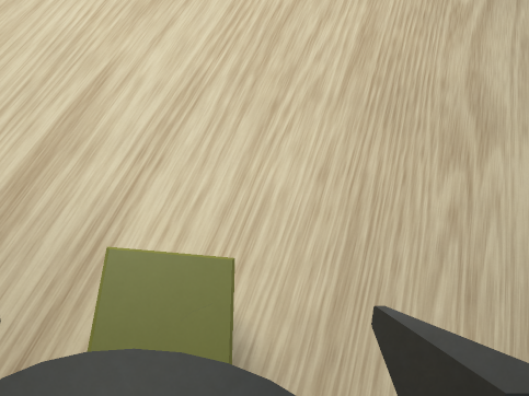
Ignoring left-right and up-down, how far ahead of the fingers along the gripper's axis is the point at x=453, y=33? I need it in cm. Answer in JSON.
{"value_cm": 15.9}

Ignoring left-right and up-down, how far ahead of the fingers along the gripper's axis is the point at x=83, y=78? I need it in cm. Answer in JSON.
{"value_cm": 9.0}

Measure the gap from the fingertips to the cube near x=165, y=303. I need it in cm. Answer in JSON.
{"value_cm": 0.7}

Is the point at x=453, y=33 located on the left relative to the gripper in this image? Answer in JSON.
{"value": false}

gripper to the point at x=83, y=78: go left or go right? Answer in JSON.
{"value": "left"}

